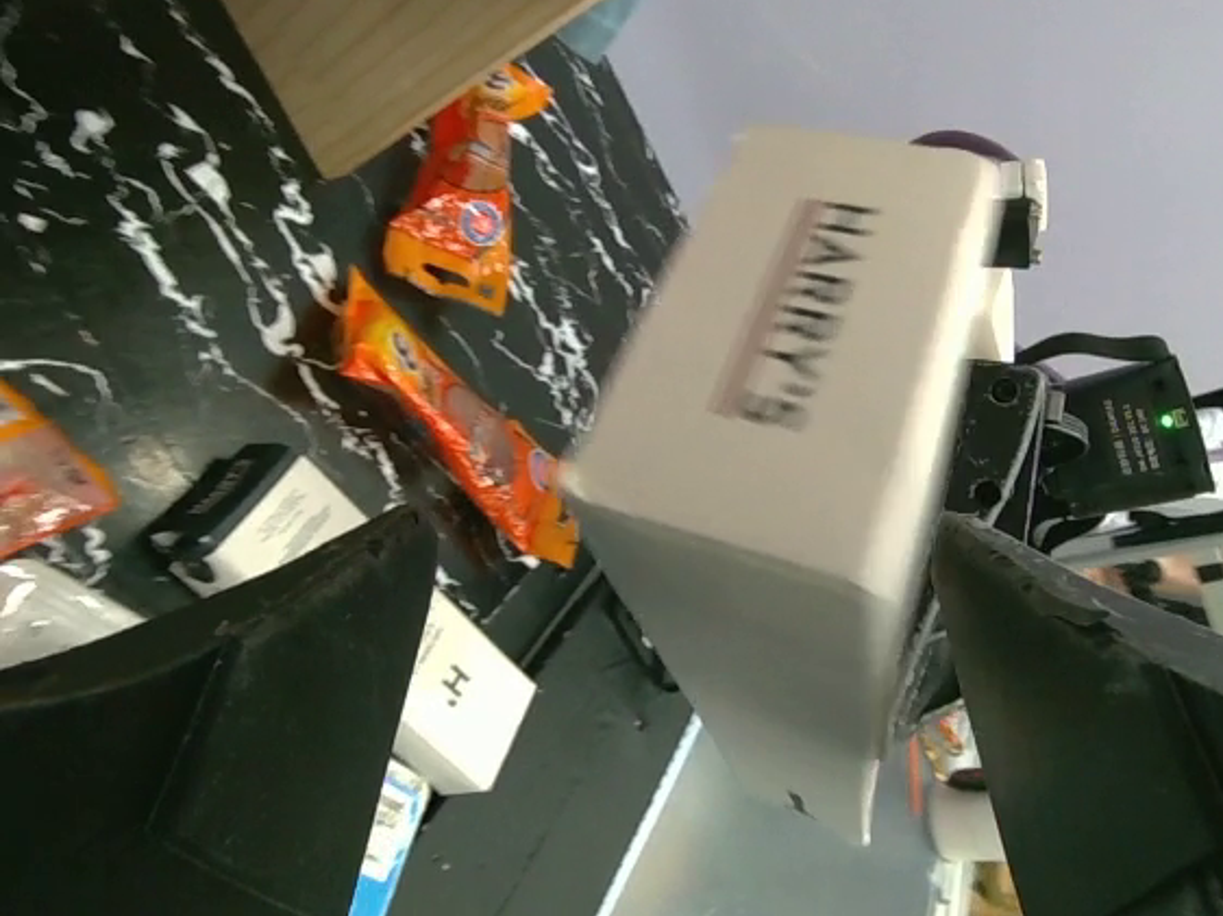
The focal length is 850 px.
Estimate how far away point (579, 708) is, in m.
0.490
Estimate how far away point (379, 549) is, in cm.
12.1
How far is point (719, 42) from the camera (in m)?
0.740
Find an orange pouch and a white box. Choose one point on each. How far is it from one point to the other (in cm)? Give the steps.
Orange pouch: pixel (490, 455), depth ≈ 45.1 cm
White box: pixel (756, 475), depth ≈ 8.0 cm
Offset in the image plane ≈ 11.7 cm
Depth offset = 45.1 - 8.0 = 37.1 cm
Distance = sqrt(offset in the image plane^2 + depth offset^2) = sqrt(11.7^2 + 37.1^2) = 38.9 cm
